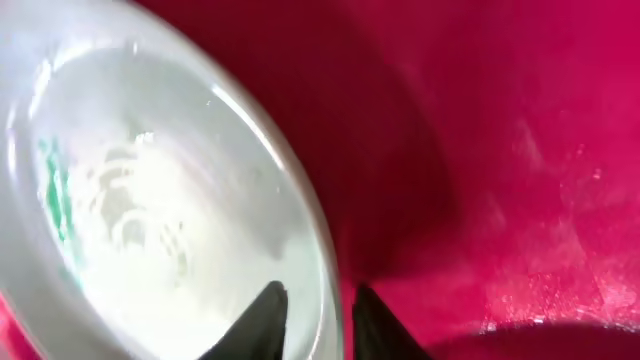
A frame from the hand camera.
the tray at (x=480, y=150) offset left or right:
Right: 4.1 cm
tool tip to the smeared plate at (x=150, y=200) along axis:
4.0 cm
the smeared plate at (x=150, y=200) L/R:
Left
